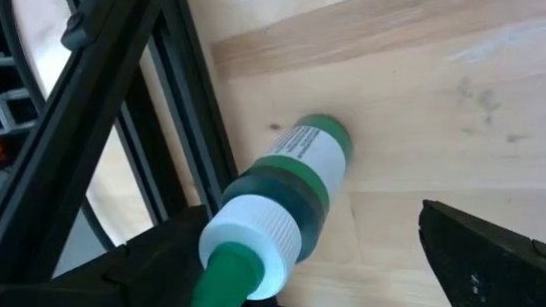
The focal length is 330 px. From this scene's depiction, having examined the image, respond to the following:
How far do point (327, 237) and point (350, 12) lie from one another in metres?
0.136

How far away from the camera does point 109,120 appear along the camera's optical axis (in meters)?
0.150

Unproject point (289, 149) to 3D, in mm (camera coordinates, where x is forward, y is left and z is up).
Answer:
(143, -7, 2)

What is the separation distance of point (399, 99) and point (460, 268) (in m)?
0.097

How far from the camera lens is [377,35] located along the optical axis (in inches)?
6.04

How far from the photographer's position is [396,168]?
174 mm

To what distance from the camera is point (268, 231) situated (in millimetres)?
102

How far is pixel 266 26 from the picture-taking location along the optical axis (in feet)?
0.579

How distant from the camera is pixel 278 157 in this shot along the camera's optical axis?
0.450 feet

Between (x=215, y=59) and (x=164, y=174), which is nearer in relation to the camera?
(x=215, y=59)

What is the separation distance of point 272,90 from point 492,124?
11.3 cm

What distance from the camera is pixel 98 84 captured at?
149 mm

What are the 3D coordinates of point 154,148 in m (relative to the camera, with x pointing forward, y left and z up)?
(0.246, 0.089, 0.003)

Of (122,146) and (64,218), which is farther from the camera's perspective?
(122,146)

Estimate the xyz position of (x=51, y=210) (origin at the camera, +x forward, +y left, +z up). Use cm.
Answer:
(12.9, 8.7, -2.2)

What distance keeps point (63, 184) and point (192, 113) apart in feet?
0.277

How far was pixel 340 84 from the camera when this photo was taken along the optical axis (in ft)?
0.559

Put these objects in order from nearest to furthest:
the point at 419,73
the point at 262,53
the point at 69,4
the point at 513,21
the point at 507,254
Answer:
1. the point at 507,254
2. the point at 513,21
3. the point at 419,73
4. the point at 262,53
5. the point at 69,4

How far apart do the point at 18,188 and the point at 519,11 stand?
0.209 meters

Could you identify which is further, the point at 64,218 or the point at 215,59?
the point at 215,59

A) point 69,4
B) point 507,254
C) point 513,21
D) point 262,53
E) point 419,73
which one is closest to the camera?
point 507,254

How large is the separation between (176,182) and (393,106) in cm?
17.2

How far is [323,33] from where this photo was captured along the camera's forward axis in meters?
0.164
